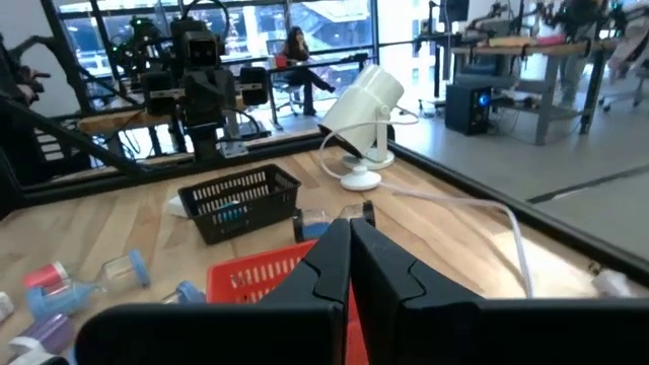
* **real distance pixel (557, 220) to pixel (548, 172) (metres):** 2.47
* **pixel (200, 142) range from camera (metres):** 0.68
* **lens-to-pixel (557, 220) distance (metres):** 0.38
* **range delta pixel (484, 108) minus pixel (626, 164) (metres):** 0.87
